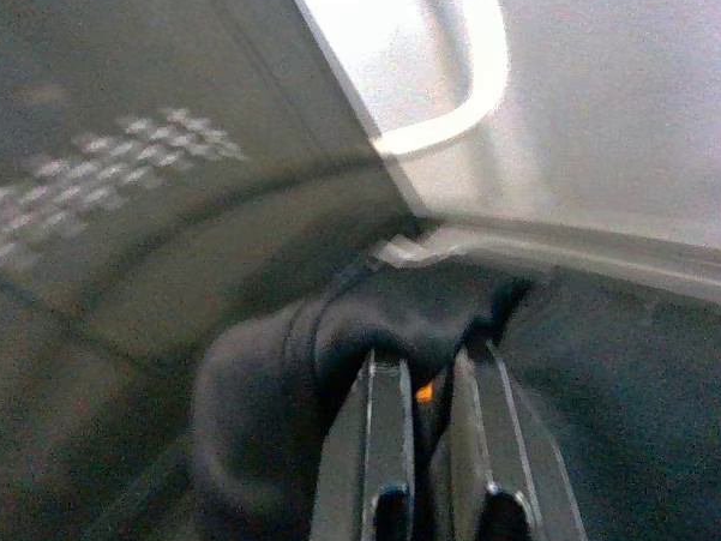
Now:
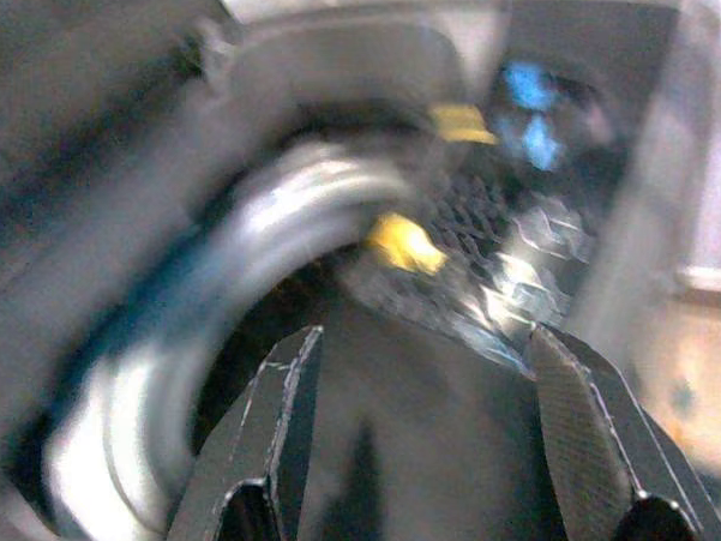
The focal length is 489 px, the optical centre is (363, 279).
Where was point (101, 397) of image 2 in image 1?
out of view
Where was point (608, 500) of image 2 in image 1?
on the gripper
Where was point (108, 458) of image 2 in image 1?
out of view
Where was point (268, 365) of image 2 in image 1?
on the gripper
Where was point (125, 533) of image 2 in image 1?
out of view
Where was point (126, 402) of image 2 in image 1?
out of view
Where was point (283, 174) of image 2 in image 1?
hidden
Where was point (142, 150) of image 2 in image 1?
hidden
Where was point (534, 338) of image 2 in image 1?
on the gripper
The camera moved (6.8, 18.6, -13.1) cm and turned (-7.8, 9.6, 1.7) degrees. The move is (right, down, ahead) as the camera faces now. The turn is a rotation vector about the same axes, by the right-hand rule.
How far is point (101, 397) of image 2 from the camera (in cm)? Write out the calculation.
In image 1: out of view, so can't triangulate
Estimated depth ≈ 39.8 cm
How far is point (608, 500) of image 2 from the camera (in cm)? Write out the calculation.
In image 1: it moves with the camera, so can't triangulate
Estimated depth ≈ 7.0 cm
